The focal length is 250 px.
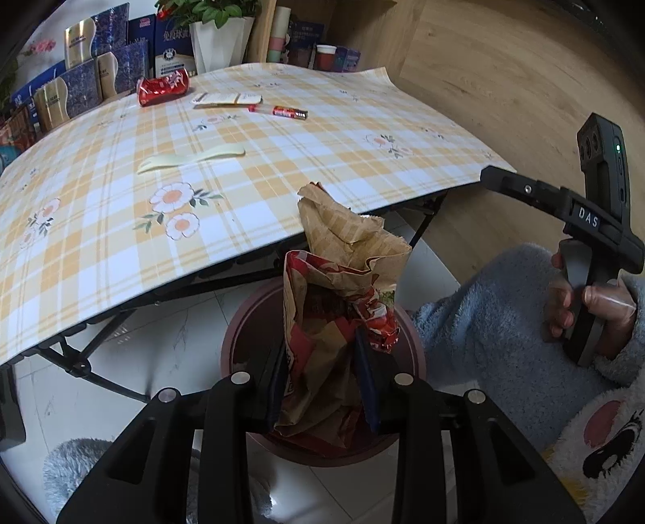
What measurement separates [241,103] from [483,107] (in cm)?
69.8

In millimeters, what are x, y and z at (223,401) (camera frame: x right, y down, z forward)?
(-30, 40, 63)

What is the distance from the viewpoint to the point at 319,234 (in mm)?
158

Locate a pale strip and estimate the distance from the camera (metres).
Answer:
(189, 159), 0.205 metres

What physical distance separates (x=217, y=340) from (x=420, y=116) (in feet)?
2.461

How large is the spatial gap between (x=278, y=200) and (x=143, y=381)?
1.998 feet

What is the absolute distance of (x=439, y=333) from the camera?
374 millimetres

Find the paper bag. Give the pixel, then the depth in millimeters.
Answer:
[343, 306], 135 millimeters

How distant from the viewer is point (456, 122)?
2.025 ft

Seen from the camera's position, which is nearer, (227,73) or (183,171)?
(183,171)

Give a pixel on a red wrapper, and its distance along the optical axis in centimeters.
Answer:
[288, 113], 29.2 centimeters

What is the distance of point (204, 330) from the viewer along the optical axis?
591 millimetres

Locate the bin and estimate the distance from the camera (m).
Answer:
[238, 343], 0.289 m

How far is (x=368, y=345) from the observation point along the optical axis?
0.103m

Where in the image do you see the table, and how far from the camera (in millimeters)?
(241,169), 208 millimeters

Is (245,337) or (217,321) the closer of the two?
(245,337)

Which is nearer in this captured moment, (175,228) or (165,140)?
(175,228)

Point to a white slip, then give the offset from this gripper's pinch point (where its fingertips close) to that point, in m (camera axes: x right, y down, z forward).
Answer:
[226, 97], offset (-0.143, -0.292, 0.160)

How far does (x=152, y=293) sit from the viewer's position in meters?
0.130

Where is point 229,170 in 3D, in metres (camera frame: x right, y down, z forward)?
(-0.083, -0.089, 0.205)

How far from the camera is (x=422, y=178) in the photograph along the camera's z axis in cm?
27.0

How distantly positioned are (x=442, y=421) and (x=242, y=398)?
0.214 feet

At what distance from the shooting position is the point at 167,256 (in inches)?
5.64
